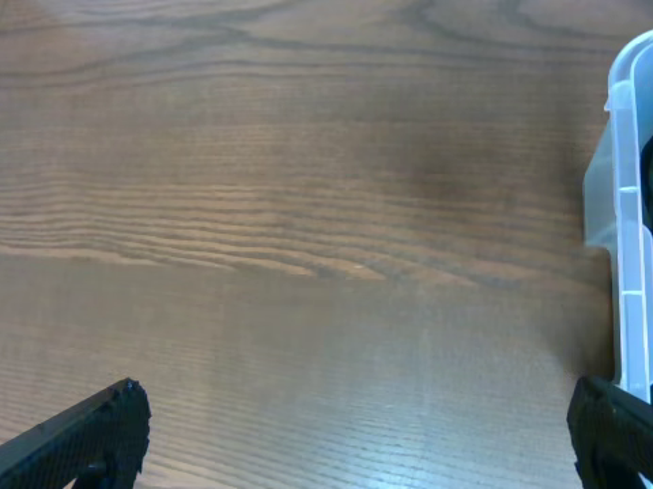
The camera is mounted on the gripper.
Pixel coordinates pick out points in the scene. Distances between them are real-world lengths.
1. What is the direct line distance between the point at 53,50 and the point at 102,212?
Straight-line distance, the point at 53,50 to the point at 102,212: 23.7 centimetres.
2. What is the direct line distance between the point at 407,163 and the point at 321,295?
Straight-line distance, the point at 407,163 to the point at 321,295: 13.6 centimetres.
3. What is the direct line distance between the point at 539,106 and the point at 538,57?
Straight-line distance, the point at 539,106 to the point at 538,57: 4.7 centimetres.
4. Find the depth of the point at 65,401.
The picture puts the point at 65,401 at a depth of 43.4 centimetres.
